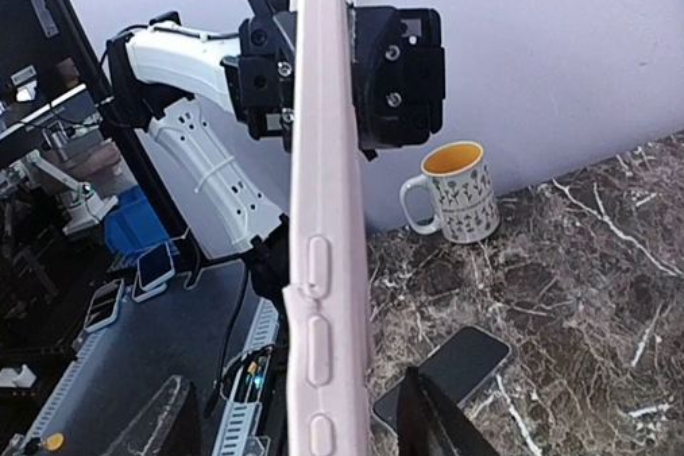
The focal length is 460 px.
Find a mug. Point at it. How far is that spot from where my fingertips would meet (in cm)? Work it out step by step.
Where the fingertips would meet: at (299, 397), depth ≈ 9.4 cm
Mug: at (455, 176), depth ≈ 55.6 cm
Forward = object depth - fingertip depth = 55.6 - 9.4 = 46.2 cm
Right of the fingertips ≈ 19.7 cm
Down from the fingertips ≈ -3.6 cm
Total distance = √(forward² + right² + down²) = √(46.2² + 19.7² + (-3.6)²) = 50.4 cm
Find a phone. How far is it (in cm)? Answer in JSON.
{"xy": [101, 313], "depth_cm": 82.1}
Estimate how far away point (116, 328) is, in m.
0.767
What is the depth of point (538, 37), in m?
0.611
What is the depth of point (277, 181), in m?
0.757
